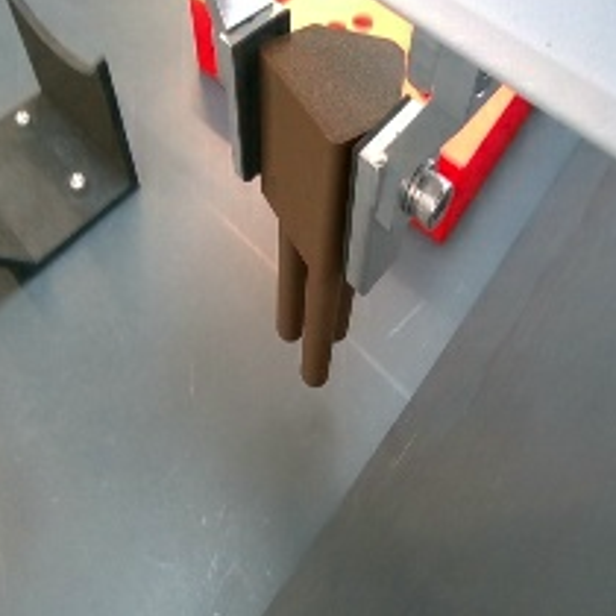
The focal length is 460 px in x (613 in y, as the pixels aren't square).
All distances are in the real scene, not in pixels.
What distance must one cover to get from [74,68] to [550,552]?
11.88 inches

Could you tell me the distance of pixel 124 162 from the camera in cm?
29.4

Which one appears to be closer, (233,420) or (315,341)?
(315,341)

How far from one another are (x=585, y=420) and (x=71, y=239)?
28.2 cm

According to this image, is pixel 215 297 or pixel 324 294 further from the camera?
pixel 215 297

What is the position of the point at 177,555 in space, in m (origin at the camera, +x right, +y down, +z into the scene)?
(-0.060, 0.085, 0.208)

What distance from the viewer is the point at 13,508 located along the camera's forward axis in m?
0.214

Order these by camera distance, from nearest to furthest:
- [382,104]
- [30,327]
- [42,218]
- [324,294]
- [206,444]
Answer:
[382,104], [324,294], [206,444], [30,327], [42,218]

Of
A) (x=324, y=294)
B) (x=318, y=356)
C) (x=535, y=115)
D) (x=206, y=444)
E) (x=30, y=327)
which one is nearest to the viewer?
(x=324, y=294)

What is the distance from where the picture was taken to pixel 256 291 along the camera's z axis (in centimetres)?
27.4

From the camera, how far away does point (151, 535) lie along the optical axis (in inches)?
8.33

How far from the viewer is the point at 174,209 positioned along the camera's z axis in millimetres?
302

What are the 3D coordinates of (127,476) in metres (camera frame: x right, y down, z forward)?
(-0.089, 0.062, 0.223)

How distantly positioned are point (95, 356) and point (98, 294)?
3.3 cm

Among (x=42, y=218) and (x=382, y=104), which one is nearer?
(x=382, y=104)

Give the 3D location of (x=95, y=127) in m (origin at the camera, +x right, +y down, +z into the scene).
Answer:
(-0.143, -0.091, 0.298)

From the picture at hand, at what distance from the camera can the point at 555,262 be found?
0.242 meters

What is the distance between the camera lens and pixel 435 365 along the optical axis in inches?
9.55

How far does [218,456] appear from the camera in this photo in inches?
9.03

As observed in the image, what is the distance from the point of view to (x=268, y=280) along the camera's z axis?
279 mm

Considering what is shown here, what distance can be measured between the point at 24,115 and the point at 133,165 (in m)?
0.101

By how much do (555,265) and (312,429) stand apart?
14.2 cm

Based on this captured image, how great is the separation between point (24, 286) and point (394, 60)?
0.248m
